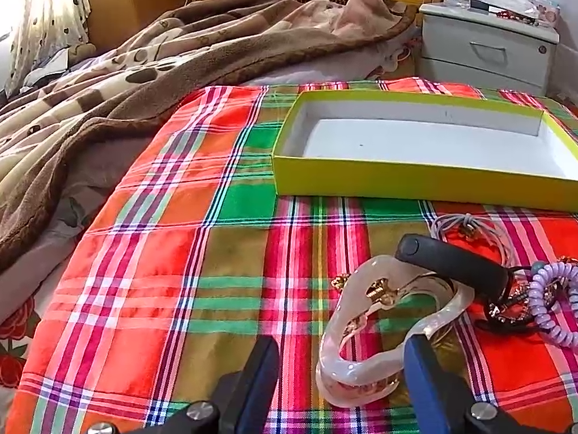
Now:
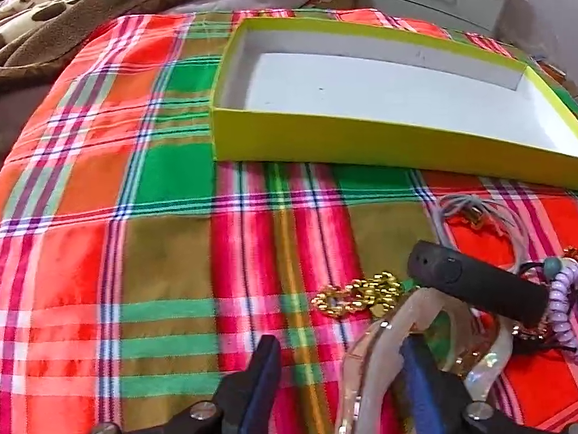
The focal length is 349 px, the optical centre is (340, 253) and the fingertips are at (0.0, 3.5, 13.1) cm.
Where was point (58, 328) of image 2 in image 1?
[151, 289]
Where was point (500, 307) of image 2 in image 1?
[457, 276]
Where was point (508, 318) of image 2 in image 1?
[464, 285]
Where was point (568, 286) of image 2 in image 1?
[548, 279]
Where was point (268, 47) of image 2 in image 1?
[323, 114]
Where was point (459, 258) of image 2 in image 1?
[421, 241]
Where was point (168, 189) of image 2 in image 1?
[241, 211]
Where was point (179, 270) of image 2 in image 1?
[242, 259]
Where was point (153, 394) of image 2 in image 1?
[210, 331]
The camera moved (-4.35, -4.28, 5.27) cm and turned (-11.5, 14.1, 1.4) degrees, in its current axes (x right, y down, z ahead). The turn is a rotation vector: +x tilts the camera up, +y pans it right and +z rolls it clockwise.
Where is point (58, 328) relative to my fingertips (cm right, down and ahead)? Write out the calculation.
Same point in image 1: (151, 289)
Lens distortion: too large to triangulate
Depth by eye: about 11.2 cm
Right of the camera: about -12.2 cm
Down from the camera: about 3.2 cm
Offset = (right, down, depth) - fingertips = (-12.2, 3.2, 11.2) - (0.0, 3.5, 13.1) = (-12.2, -0.3, -1.9) cm
If I closed now, would that point be between the fingertips? no
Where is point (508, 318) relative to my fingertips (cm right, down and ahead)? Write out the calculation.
Same point in image 1: (464, 285)
Lens distortion: significant, but it mostly cancels in the depth
With the camera's turn undone = (464, 285) rotated by (11.5, -14.1, -1.4) degrees = (373, 213)
Shift in x = 373 - 508 = -135 px
Pixels from centre = 373 - 340 = 33 px
Depth = (focal length * move right - pixels from centre * move ahead) / shift = (349 * (-4.35) - 33 * 5.27) / (-135) = (-1518.15 - 173.91) / (-135) = -1692.06 / (-135) = 12.5 cm
Right of the camera: about 6.7 cm
Down from the camera: about 2.6 cm
Offset = (right, down, depth) - fingertips = (6.7, 2.6, 12.5) - (0.0, 3.5, 13.1) = (6.7, -0.9, -0.6) cm
If I closed now, would that point be between the fingertips? no
